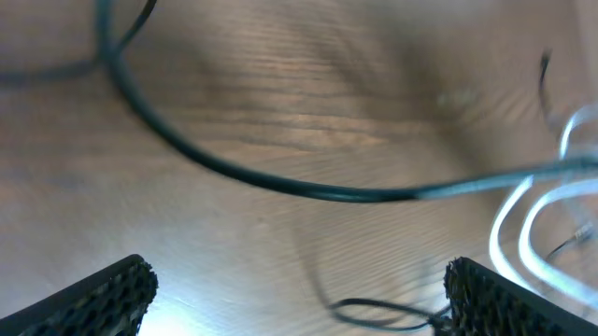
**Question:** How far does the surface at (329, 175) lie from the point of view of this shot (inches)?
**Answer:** Estimated at 11.2 in.

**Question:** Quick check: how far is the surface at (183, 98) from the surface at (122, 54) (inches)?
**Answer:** roughly 1.9 in

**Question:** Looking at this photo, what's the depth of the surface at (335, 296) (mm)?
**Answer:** That's 272 mm.

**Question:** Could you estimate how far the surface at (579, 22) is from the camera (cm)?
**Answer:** Somewhere near 65.7 cm.

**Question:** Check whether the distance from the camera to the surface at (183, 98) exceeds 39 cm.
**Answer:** Nope

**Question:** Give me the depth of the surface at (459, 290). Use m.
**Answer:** Roughly 0.088 m from the viewpoint.

